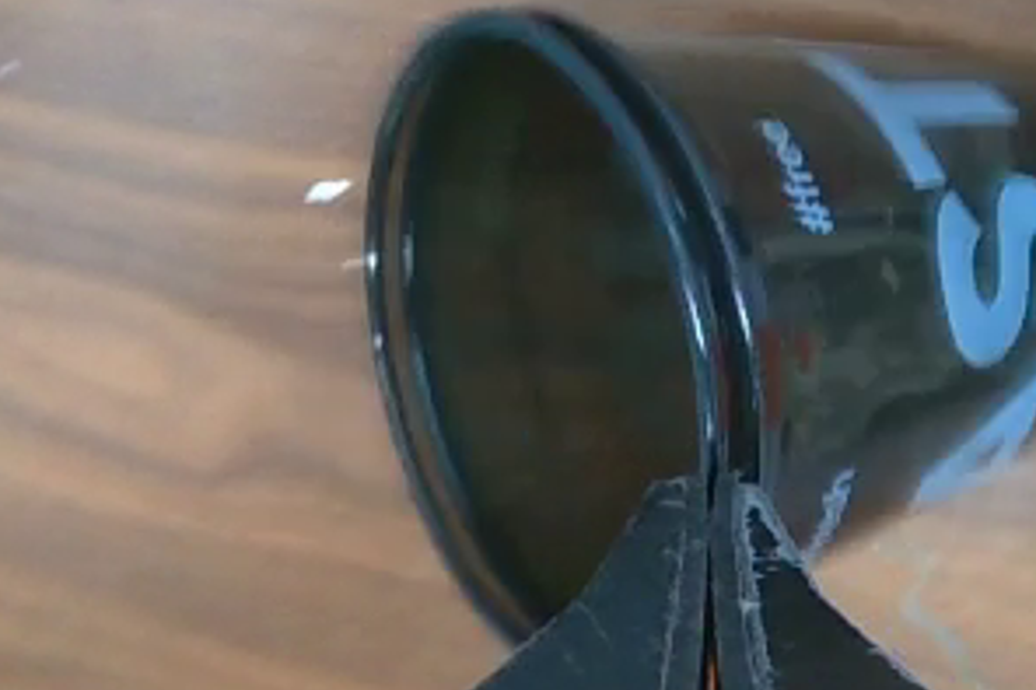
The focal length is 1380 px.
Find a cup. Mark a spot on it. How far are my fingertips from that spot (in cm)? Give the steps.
Where the fingertips would meet: at (711, 506), depth ≈ 14.9 cm
Cup: at (824, 274), depth ≈ 15.8 cm
Forward = object depth - fingertip depth = 15.8 - 14.9 = 0.9 cm
Right of the fingertips ≈ 1.3 cm
Down from the fingertips ≈ -2.5 cm
Straight-line distance = sqrt(forward^2 + right^2 + down^2) = sqrt(0.9^2 + 1.3^2 + (-2.5)^2) = 3.0 cm
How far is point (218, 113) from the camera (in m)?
0.282
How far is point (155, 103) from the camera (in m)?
0.284
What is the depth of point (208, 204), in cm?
29.1
